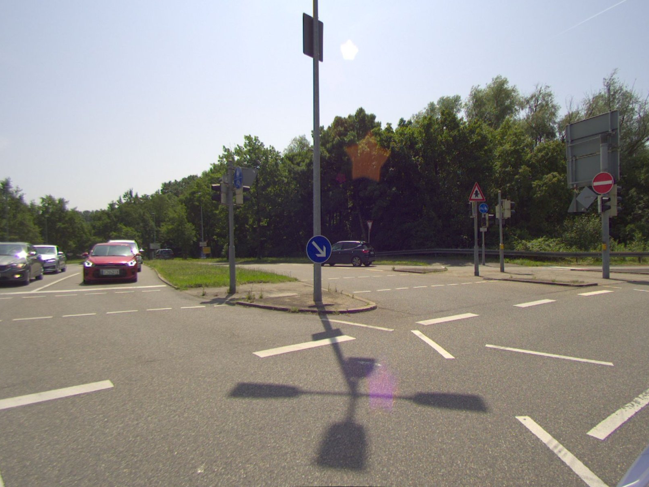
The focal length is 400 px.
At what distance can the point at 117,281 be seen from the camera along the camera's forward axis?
1526 centimetres

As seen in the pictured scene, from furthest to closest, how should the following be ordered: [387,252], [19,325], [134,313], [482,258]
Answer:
1. [387,252]
2. [482,258]
3. [134,313]
4. [19,325]

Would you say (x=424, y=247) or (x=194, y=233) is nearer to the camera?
(x=424, y=247)

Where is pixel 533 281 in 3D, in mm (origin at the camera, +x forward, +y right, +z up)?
(12951, 6894, -1183)

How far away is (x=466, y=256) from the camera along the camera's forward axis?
2880cm

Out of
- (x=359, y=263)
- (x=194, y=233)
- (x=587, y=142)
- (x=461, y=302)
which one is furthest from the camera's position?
(x=194, y=233)

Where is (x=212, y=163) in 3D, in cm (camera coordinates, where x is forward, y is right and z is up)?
(4590, -1253, 869)

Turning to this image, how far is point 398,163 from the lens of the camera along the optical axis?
32011 millimetres

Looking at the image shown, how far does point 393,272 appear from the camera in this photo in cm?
1767

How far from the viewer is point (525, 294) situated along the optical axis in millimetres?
9986

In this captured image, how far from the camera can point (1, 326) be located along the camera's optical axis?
22.6ft

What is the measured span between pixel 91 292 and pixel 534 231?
1195 inches

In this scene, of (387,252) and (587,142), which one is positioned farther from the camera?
(387,252)

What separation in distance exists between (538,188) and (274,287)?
2488 centimetres

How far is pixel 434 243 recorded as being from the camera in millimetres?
30899

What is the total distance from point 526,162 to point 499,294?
2548cm

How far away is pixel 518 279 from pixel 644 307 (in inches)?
208

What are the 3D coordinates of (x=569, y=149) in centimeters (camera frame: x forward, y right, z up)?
(1574, 989, 365)

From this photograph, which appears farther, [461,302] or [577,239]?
[577,239]

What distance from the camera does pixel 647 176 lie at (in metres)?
36.7

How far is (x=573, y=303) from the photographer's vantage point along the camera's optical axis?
8589mm

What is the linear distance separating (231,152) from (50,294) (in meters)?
25.6

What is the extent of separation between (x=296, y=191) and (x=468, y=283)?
28.2 m
